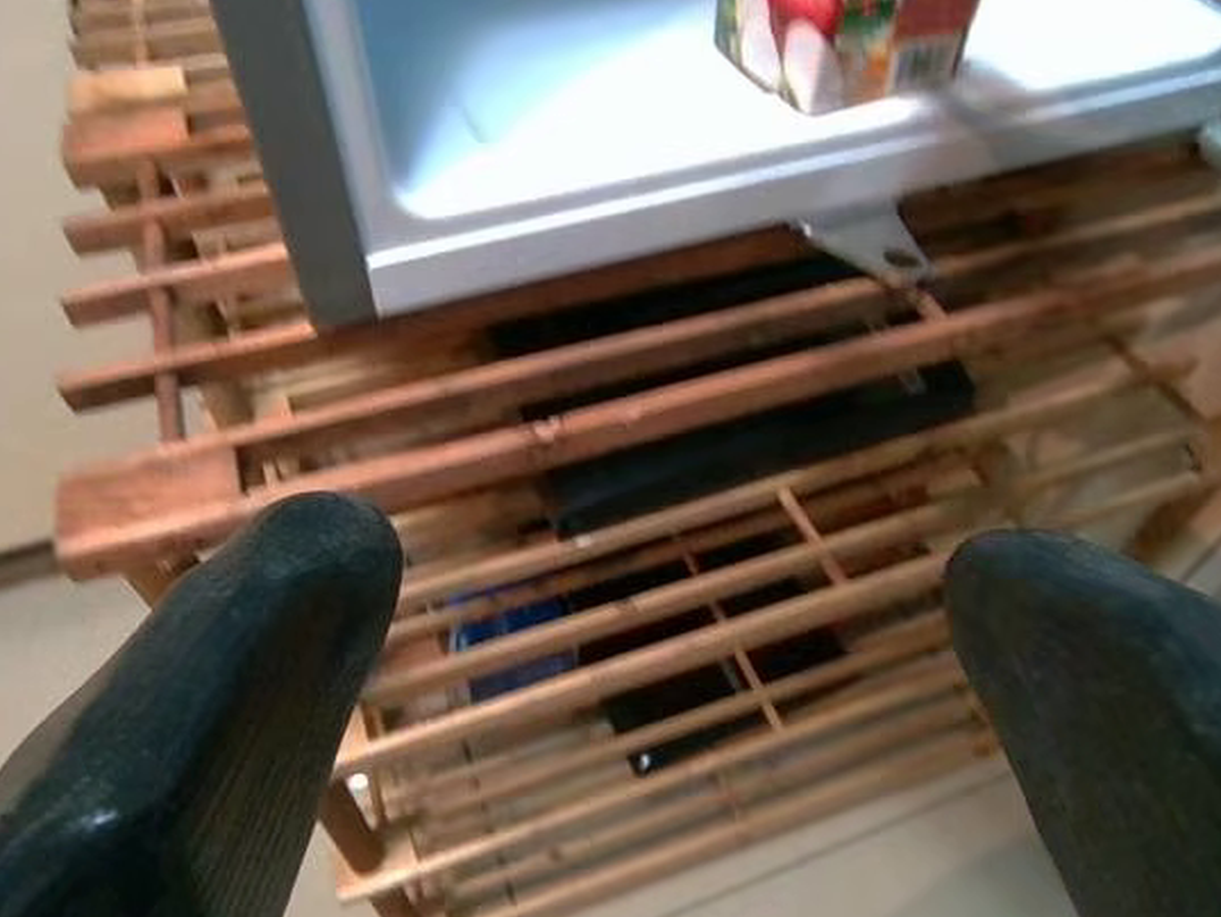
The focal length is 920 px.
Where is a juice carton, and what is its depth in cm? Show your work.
Pixel: (852, 5)
Edges: (716, 20), (972, 20)
Apparent span = 972 - 716 = 256 px
Physical span: about 9.5 cm
Depth = focal length * physical span / apparent span = 920 * 9.5 / 256 = 34.1 cm
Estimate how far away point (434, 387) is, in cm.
29.6
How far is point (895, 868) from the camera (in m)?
0.83
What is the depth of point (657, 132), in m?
0.33
